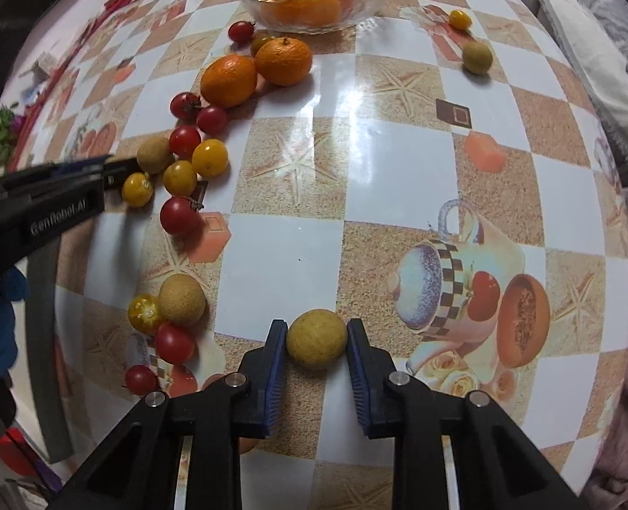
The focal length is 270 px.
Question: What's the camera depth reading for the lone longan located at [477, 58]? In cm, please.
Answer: 13.0 centimeters.

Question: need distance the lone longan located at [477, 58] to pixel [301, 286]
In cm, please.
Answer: Just about 20.2 centimeters.

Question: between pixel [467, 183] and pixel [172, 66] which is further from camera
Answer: It's pixel [172, 66].

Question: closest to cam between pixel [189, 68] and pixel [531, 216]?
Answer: Pixel [531, 216] is in front.

